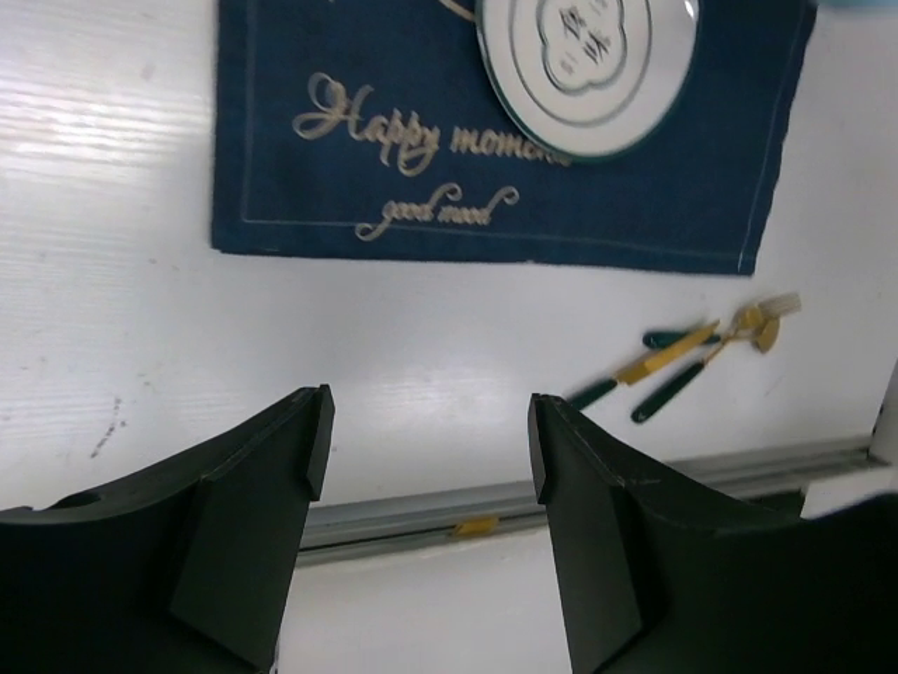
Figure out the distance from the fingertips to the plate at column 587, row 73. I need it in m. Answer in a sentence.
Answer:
I'd put it at 0.325 meters.
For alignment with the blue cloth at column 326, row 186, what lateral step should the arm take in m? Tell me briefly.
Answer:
Should be 0.070 meters left.
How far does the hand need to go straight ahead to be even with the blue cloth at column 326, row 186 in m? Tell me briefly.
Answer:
0.202 meters forward.
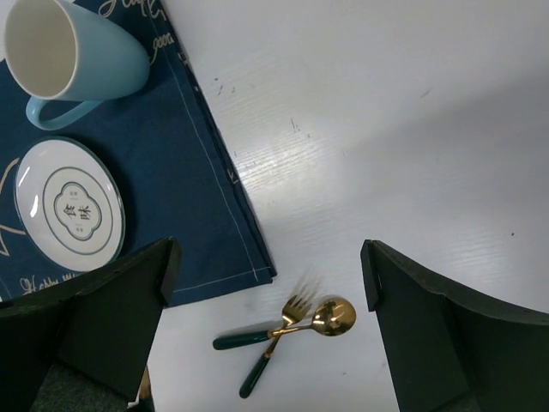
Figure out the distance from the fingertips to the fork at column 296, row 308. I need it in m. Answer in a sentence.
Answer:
I'd put it at 0.242 meters.
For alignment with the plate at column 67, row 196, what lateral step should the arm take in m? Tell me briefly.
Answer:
Should be 0.275 meters left.
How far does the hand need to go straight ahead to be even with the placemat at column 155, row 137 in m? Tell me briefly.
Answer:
0.217 meters forward.
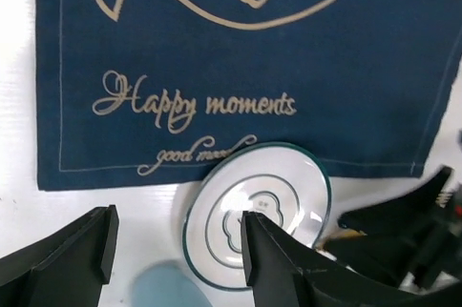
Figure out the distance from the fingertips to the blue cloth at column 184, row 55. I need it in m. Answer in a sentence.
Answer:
I'd put it at 0.209 meters.
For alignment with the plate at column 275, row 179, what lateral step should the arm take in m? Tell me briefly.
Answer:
Should be 0.095 meters right.
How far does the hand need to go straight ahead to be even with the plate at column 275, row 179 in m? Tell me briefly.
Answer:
0.175 meters forward.
